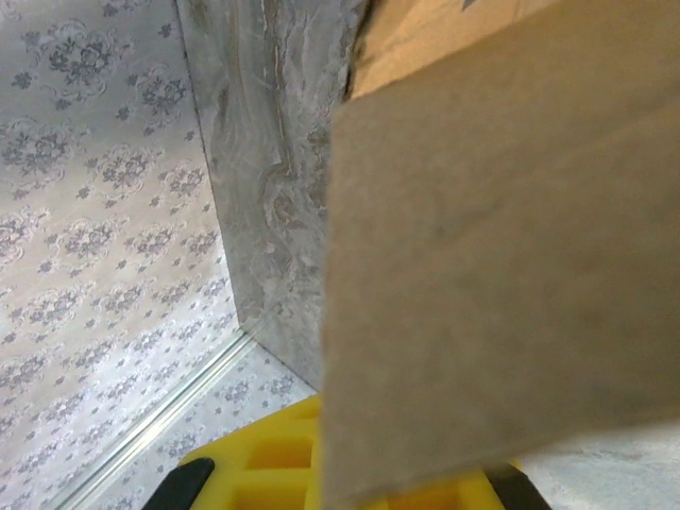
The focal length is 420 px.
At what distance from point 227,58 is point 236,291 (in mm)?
442

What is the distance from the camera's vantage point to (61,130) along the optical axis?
35.6 centimetres

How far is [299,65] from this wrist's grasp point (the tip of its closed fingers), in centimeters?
29.9

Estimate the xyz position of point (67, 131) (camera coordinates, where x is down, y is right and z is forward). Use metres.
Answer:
(-0.109, -0.241, 0.361)

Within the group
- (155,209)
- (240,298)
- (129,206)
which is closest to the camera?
(129,206)

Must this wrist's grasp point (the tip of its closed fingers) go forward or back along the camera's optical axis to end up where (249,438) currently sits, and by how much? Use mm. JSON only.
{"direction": "back", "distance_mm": 23}

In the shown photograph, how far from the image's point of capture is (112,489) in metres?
0.678

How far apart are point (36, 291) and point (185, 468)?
0.461 meters

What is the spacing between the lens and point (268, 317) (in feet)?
2.335

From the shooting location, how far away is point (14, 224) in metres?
0.367

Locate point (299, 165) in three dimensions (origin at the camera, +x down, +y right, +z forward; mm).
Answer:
(-88, -41, 403)

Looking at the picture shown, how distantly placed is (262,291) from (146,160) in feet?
0.912

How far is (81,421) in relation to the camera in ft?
1.948

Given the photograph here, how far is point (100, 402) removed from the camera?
606 mm

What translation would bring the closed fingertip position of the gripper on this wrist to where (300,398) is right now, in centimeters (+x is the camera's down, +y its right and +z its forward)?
(24.3, -8.1, 71.0)

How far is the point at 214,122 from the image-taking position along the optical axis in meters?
0.451

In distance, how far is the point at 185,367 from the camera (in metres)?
0.754

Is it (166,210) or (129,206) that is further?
(166,210)

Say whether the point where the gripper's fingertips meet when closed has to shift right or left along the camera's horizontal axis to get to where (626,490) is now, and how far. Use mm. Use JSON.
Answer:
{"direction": "right", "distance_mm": 267}

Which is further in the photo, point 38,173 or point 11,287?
point 11,287

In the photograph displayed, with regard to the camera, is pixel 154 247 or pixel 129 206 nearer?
pixel 129 206

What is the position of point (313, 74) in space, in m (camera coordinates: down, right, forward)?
(-0.141, -0.021, 0.322)

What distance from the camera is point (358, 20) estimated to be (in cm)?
26.8

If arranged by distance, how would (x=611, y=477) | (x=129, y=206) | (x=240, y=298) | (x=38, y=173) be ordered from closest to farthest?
1. (x=38, y=173)
2. (x=611, y=477)
3. (x=129, y=206)
4. (x=240, y=298)

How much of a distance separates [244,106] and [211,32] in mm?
68

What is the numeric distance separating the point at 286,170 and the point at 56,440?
1.663 ft

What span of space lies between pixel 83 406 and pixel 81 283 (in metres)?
0.229
